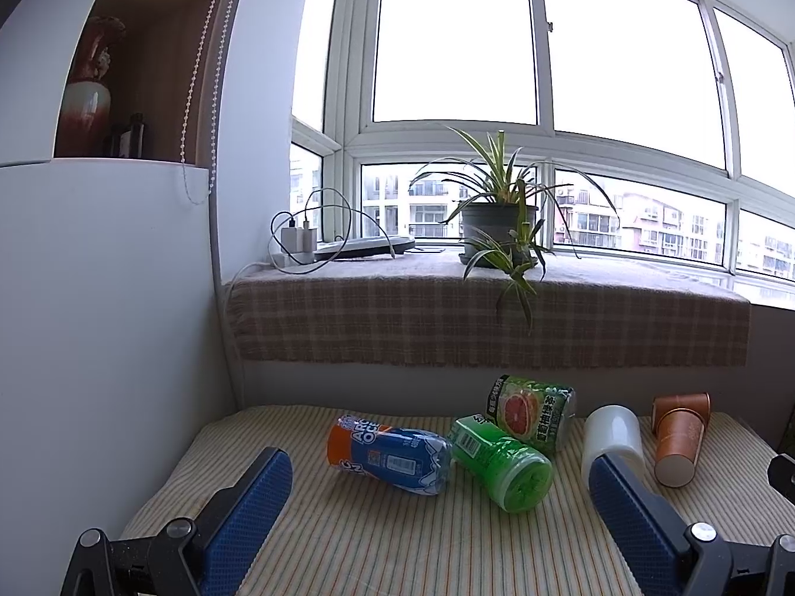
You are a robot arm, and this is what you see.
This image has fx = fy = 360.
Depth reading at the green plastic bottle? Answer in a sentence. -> It's 0.309 metres away.
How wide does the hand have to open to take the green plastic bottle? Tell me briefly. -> Looks like 0.054 metres.
